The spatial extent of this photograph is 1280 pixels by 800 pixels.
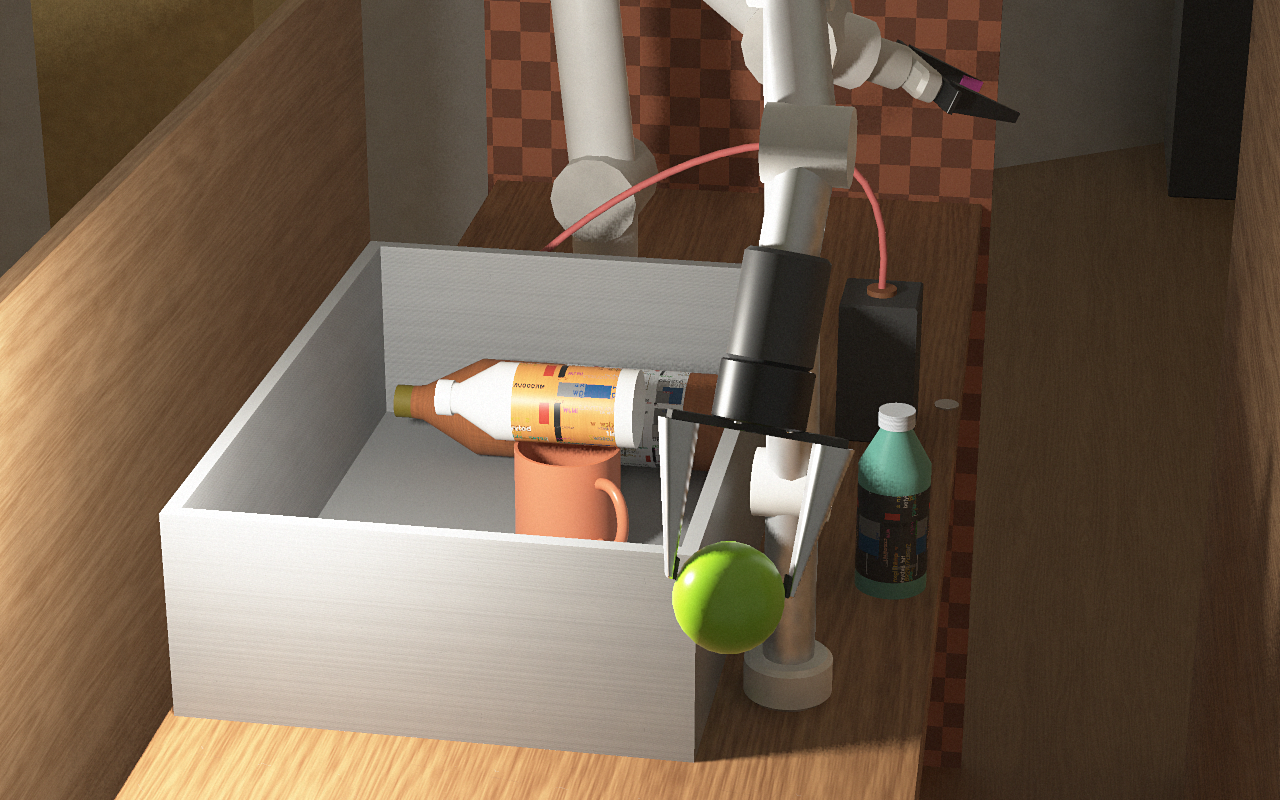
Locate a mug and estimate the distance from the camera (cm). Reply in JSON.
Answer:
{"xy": [569, 491], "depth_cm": 228.7}

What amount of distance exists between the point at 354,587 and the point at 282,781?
0.150 m

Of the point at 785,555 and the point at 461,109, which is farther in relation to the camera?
the point at 461,109

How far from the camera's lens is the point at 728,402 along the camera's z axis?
175.8 cm

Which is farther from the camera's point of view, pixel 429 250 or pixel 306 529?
pixel 429 250

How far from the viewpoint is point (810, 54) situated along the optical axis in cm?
178.8

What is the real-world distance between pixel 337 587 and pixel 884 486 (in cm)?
47.5

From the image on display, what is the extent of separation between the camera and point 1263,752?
2.437m

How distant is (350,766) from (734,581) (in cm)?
42.7

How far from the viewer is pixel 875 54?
257.7cm

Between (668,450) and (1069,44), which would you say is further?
(1069,44)

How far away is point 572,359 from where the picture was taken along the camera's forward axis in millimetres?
2579

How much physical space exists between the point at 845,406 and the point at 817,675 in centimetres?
50.7

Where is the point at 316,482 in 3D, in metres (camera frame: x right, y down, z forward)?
(-0.281, 0.072, 2.407)

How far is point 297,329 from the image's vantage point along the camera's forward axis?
3040 millimetres

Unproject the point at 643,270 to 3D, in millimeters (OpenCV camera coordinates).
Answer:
(3, -118, 2532)

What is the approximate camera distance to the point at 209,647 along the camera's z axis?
6.808 ft

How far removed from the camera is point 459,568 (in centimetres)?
201.2
